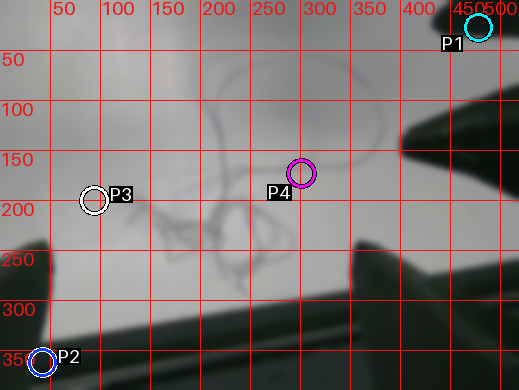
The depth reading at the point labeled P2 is 31.5cm.
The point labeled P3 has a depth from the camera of 30.2cm.
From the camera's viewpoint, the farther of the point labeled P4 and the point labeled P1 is the point labeled P4.
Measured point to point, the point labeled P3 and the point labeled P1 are 20.3cm apart.
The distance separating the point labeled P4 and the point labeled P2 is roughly 18.2cm.
